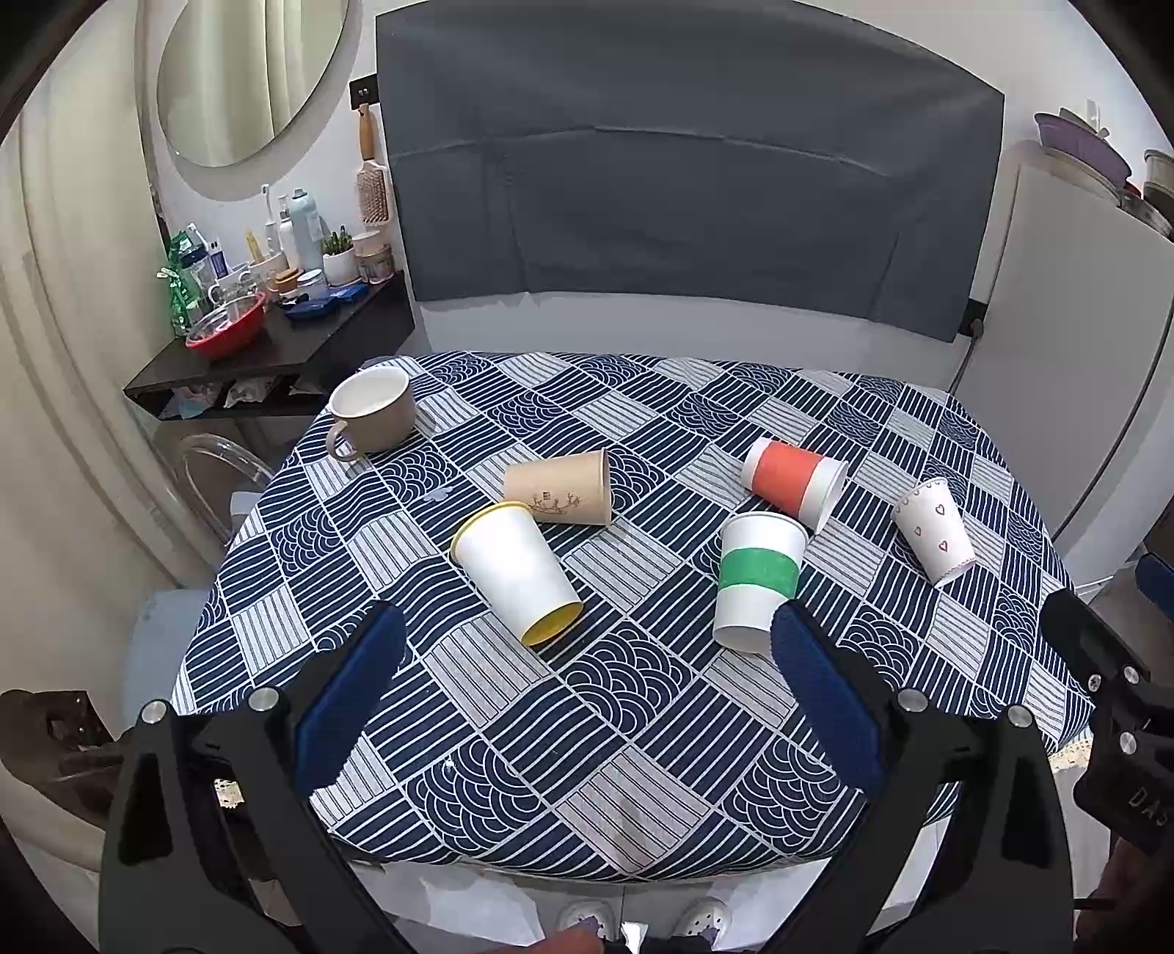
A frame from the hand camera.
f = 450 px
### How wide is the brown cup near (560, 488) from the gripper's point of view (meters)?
0.054 m

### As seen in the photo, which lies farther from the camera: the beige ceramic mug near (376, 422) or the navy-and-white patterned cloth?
the beige ceramic mug

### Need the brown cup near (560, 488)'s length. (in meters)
0.090 m

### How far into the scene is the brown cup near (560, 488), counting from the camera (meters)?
0.369 m

